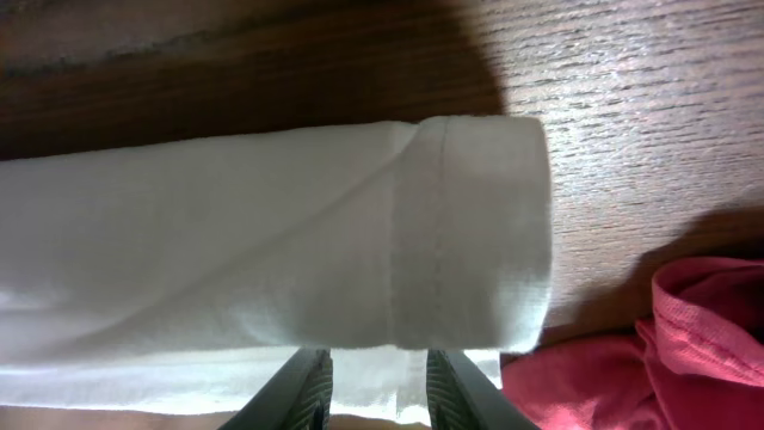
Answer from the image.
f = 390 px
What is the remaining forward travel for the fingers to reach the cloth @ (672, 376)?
2.6 cm

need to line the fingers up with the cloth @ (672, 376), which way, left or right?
right

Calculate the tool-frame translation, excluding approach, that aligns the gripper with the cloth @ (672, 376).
10.2 cm to the right, 3.5 cm down

